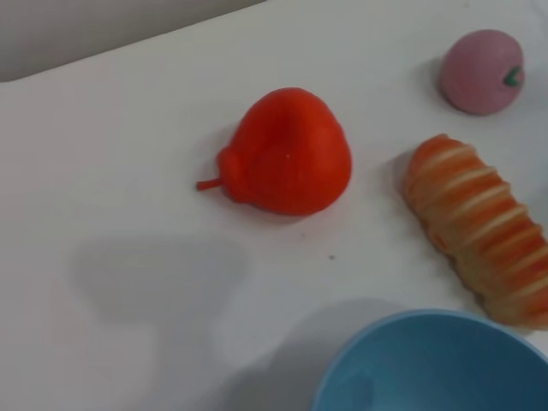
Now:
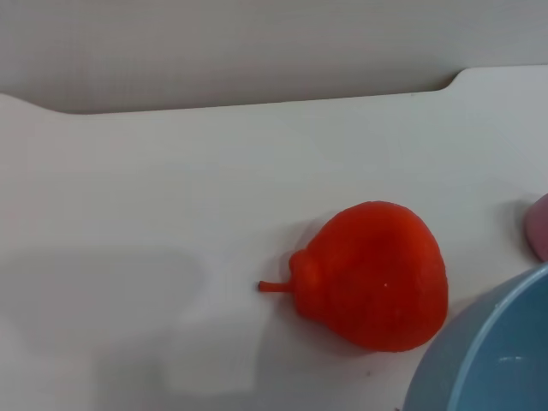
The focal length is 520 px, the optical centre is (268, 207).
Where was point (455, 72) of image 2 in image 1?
out of view
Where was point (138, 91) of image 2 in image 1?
[60, 45]
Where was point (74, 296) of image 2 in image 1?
[43, 227]
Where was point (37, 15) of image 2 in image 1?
out of view
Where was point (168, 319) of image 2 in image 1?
[124, 229]
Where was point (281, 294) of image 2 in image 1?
[217, 188]
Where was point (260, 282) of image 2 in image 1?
[198, 183]
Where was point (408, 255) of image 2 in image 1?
[301, 127]
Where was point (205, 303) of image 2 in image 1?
[153, 210]
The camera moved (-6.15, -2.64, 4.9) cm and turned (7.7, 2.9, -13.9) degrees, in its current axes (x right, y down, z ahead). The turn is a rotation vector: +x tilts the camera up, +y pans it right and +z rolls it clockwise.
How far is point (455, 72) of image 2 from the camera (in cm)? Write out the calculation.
Same point in image 1: out of view, so can't triangulate
Depth ~ 48.6 cm
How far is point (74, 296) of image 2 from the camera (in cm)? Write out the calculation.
Same point in image 1: (43, 227)
Lens distortion: small
Corrected for the turn = (43, 227) rotated by (-7.7, -2.9, 13.9) degrees = (3, 238)
Disparity in x = 3 - 74 = -71 px
Pixels from centre = 3 - 268 = -265 px
Depth = (focal length * move right - pixels from centre * move ahead) / disparity = (520 * (-6.15) - (-265) * 4.9) / (-71) = (-3198 - (-1298.5)) / (-71) = -1899.5 / (-71) = 26.8 cm
